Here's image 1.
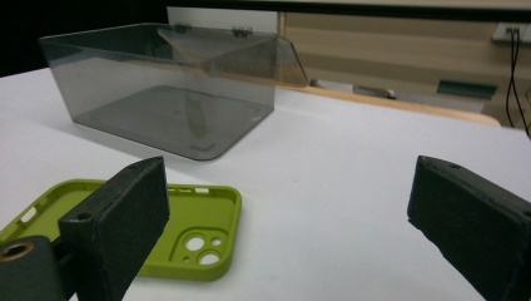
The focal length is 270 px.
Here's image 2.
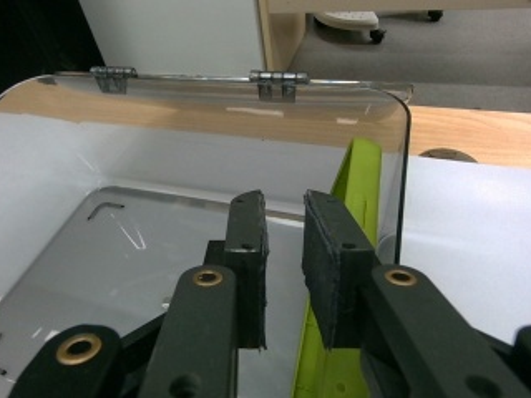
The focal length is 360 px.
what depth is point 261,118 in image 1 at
342mm

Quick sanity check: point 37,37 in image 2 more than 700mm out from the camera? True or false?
true

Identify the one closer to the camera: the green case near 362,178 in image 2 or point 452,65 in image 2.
the green case near 362,178 in image 2

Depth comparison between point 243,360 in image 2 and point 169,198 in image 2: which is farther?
point 169,198 in image 2

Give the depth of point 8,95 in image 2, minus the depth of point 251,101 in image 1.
-92mm

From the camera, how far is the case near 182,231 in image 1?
193mm

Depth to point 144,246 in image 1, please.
79mm

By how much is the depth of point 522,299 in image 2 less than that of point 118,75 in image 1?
66mm

